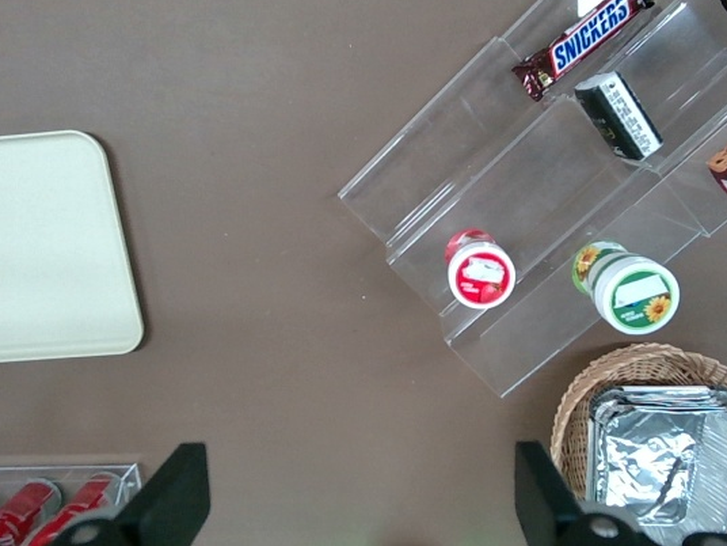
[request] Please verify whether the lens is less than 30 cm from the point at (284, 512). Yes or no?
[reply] No
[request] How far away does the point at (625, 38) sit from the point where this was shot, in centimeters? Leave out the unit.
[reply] 50.0
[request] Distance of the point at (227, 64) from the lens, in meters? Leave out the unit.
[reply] 0.553
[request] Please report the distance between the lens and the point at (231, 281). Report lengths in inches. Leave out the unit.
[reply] 24.4
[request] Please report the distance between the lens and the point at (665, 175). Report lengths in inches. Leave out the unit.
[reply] 20.0
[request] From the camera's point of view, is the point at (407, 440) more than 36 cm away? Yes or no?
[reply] Yes
